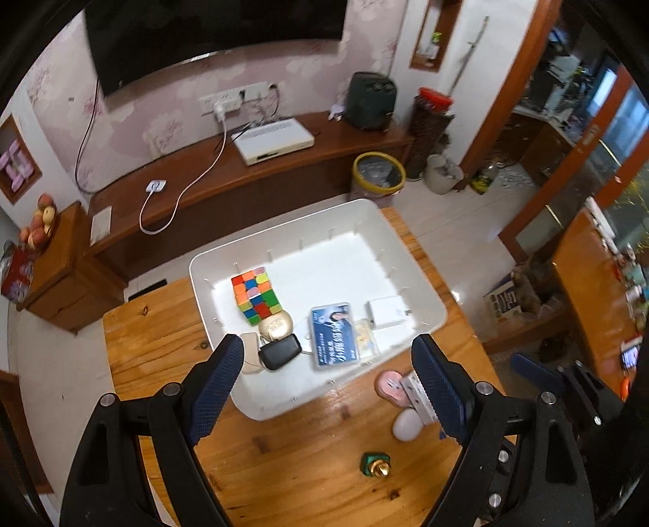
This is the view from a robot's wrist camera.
I wonder if point column 452, row 271 is further away from the camera than point column 143, row 382. Format: JSON
Answer: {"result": true}
how far between point column 514, row 214 and point column 416, row 170
Answer in mm. Format: JSON
Answer: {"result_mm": 953}
how far away is point column 416, row 170 from the camera in this shot
Answer in mm. Format: JSON
Answer: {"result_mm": 1382}
depth of point column 124, row 226
Answer in mm. Format: JSON
Answer: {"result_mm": 716}
Report the point-to-point distance between point column 143, row 382 and point column 452, row 271. Answer in mm. Format: JSON
Answer: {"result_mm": 1331}
Does point column 155, row 270 sit beyond the 480 millimeters mark from the camera? Format: JSON
Answer: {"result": true}
